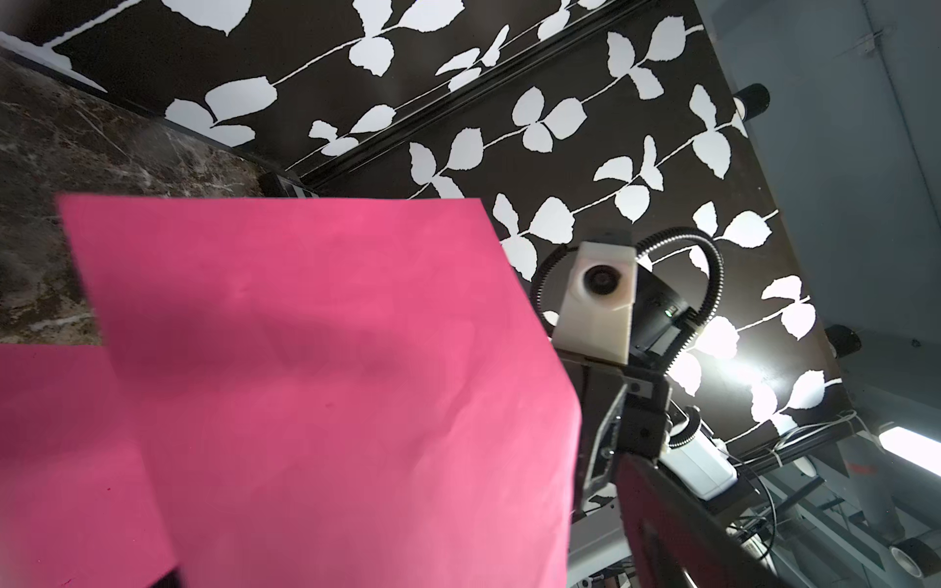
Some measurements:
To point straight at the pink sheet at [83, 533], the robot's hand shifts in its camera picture down.
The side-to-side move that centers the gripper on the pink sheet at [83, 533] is 21 cm to the left.
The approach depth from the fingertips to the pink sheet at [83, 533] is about 4 cm.
